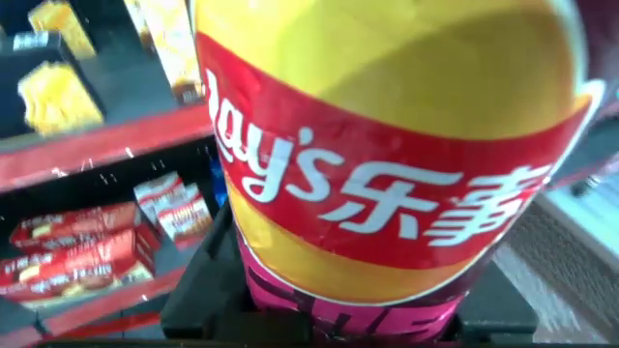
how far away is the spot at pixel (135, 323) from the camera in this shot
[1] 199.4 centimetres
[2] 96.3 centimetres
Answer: [2] 96.3 centimetres
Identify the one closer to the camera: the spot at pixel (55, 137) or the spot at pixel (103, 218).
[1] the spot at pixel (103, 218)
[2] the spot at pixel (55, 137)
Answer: [2] the spot at pixel (55, 137)
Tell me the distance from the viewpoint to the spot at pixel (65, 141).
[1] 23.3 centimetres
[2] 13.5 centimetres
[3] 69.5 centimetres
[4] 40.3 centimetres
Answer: [4] 40.3 centimetres
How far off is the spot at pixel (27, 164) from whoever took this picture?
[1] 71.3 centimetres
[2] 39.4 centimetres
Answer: [2] 39.4 centimetres
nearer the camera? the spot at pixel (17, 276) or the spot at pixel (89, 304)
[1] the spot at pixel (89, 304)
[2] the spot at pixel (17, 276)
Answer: [2] the spot at pixel (17, 276)
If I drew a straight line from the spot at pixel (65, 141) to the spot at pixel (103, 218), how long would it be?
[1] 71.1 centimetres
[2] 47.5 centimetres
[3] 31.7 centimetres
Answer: [3] 31.7 centimetres
